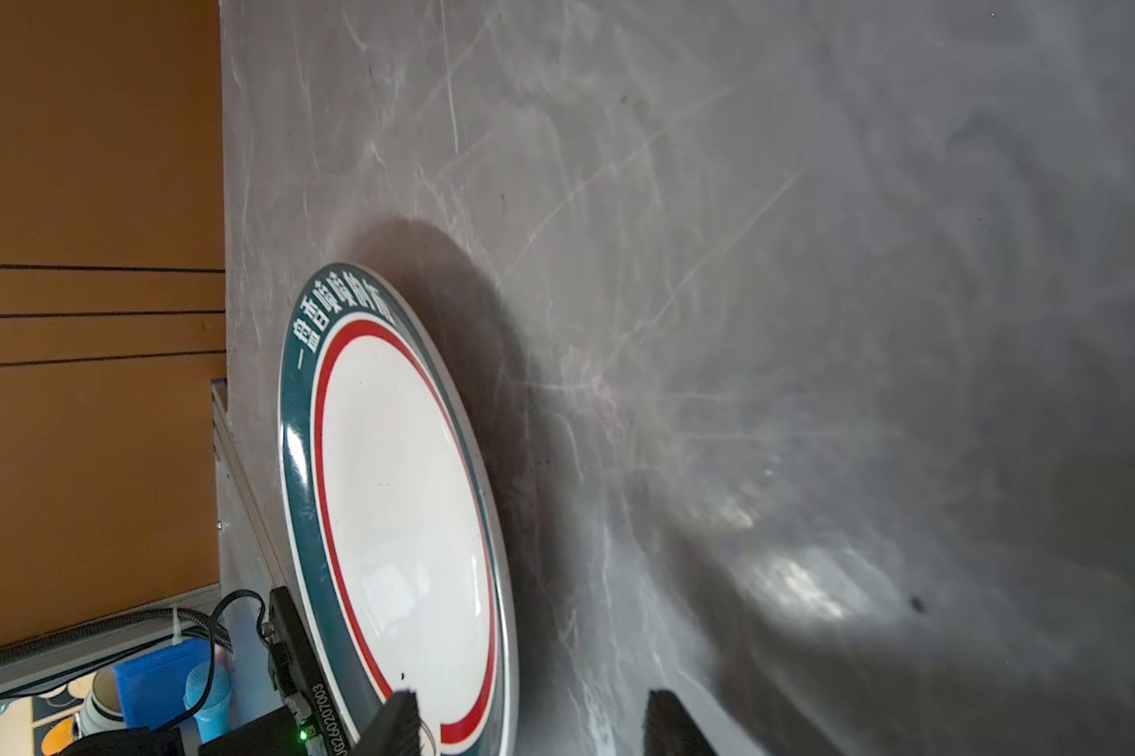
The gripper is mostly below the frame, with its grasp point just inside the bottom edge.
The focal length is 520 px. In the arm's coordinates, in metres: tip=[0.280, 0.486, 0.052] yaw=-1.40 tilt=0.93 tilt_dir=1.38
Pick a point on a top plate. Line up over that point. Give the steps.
Top plate: at (389, 506)
Where the gripper would land: (637, 649)
Error right in the image ≈ -0.114 m
Error up in the image ≈ 0.001 m
Image right, in the arm's axes = (cos(yaw), sin(yaw)) = (cos(-1.40), sin(-1.40)) = (0.170, -0.985)
Image up, in the arm's axes = (-sin(yaw), cos(yaw)) = (0.985, 0.170)
Move = error right × image right + error up × image up = -0.114 × (0.170, -0.985) + 0.001 × (0.985, 0.170) = (-0.018, 0.112) m
Target = tip + move = (0.280, 0.486) + (-0.018, 0.112) = (0.262, 0.598) m
Distance to move = √((-0.018)² + 0.112²) = 0.113 m
Already lined up (within 0.02 m)? 0.113 ≥ 0.02, so no
